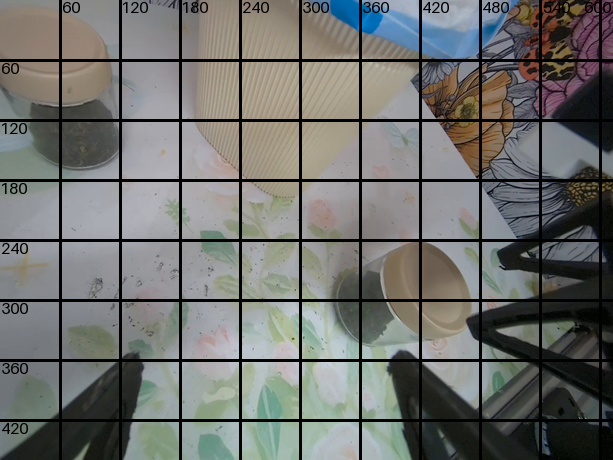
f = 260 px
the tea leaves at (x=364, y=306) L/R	Right
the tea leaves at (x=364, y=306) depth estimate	271 mm
